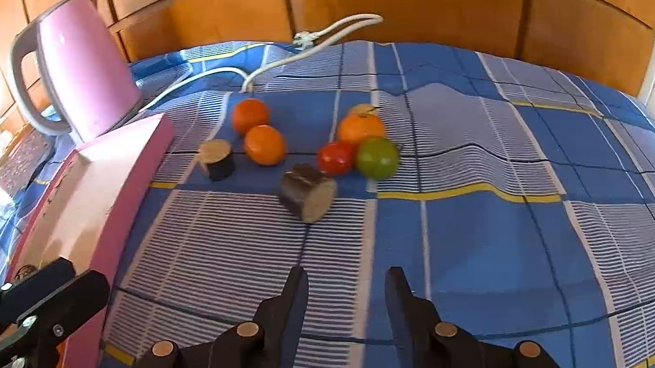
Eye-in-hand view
> How wide does the hand have to open to take the red tomato at column 335, row 158? Measure in mm.
To fit around the red tomato at column 335, row 158, the fingers should spread 30 millimeters.
> Give the depth of the red tomato at column 335, row 158 relative to the camera. Measure in mm.
The red tomato at column 335, row 158 sits 222 millimeters from the camera.
